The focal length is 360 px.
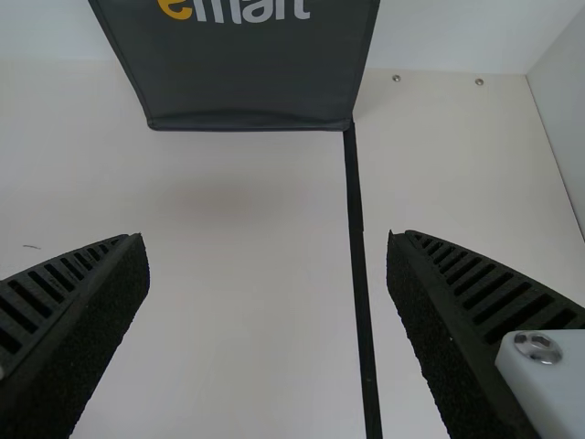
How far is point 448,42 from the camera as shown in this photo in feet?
1.808

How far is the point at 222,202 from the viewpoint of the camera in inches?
18.95

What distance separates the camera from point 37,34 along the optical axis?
532 millimetres

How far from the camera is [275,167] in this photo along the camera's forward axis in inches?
19.99

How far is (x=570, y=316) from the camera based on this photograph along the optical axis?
73mm

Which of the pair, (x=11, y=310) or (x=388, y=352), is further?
(x=388, y=352)

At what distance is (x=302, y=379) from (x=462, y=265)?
350 mm

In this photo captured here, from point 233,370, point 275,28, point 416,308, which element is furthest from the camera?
point 233,370

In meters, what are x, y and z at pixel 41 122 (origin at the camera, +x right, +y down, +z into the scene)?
(-0.369, -0.143, 0.521)

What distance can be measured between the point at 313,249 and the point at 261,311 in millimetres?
101

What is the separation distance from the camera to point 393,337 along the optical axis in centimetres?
42.0

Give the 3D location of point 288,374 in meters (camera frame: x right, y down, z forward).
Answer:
(-0.005, 0.172, 0.398)

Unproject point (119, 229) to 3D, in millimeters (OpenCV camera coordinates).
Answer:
(-224, 13, 460)

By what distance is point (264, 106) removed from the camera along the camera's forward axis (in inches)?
19.08

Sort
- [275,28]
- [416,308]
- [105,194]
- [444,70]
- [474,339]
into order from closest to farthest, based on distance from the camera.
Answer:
[474,339] → [416,308] → [275,28] → [105,194] → [444,70]

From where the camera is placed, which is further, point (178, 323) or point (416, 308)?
point (178, 323)

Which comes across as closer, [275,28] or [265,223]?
[275,28]

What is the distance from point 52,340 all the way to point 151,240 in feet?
1.336

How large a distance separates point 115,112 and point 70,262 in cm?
51.8

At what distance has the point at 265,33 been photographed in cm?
37.4

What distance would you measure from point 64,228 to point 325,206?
34.0 centimetres

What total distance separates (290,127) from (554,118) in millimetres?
404

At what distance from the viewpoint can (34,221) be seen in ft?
1.502
